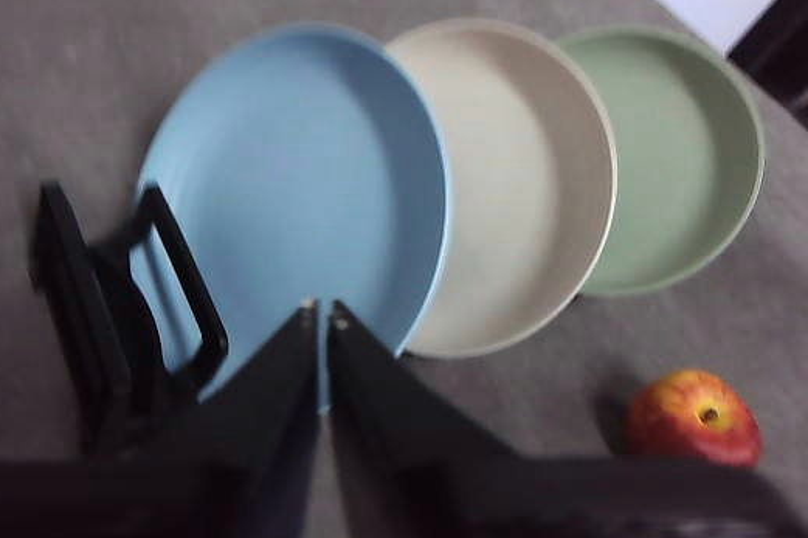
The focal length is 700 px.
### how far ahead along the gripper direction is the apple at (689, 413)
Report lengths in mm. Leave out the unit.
233

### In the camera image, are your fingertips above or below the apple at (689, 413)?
above

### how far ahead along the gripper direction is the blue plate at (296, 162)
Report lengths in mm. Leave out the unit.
248

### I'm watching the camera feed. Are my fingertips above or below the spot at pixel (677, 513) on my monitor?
above

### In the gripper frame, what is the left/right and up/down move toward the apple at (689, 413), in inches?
right by 9 and down by 8

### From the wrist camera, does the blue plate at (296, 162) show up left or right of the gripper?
left

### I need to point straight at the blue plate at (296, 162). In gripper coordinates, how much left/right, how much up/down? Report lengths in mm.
left by 14 and down by 52

